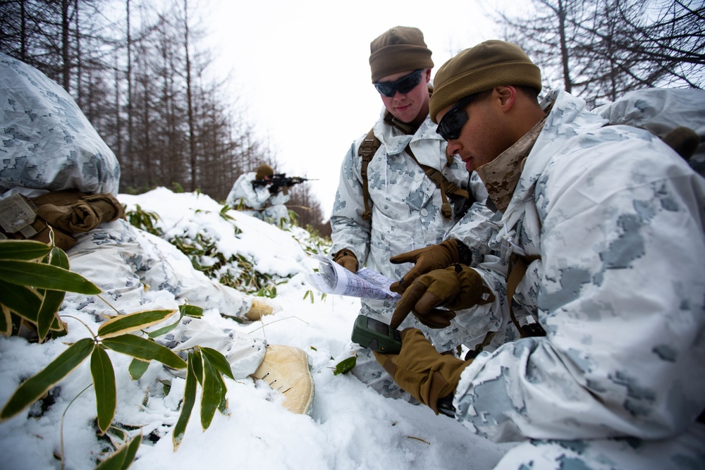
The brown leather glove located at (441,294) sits 85.3 centimetres from the camera.
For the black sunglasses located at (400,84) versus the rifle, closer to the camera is the black sunglasses.
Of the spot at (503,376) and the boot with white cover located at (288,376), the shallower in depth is the spot at (503,376).
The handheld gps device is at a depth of 87.3 centimetres.
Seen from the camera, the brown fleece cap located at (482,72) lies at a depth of 82.0 centimetres.
